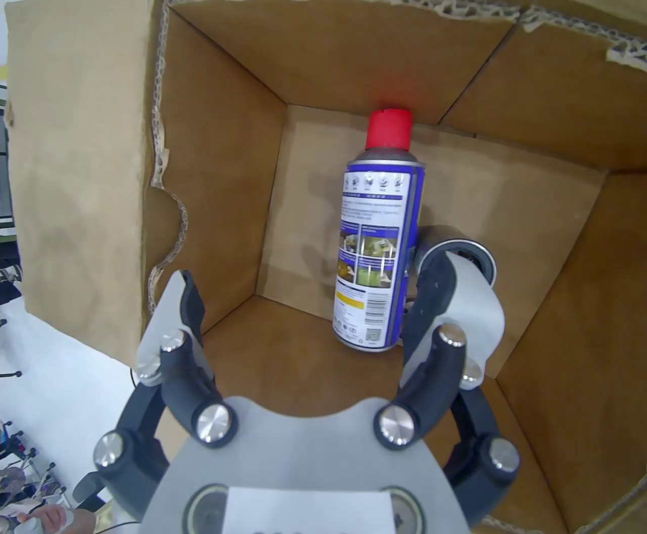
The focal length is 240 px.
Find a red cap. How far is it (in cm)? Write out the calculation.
Position in the image: (389, 127)
Endpoints: (368, 128), (411, 129)
Apparent size = √((411 - 368)² + (129 - 128)²) = 43 px
True size ≈ 3.2 cm
Distance = focal length · true size / apparent size = 240 · 3.2 / 43 = 17.9 cm
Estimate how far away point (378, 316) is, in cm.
19.8
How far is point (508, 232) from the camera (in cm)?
20.6
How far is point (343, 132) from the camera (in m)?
0.220
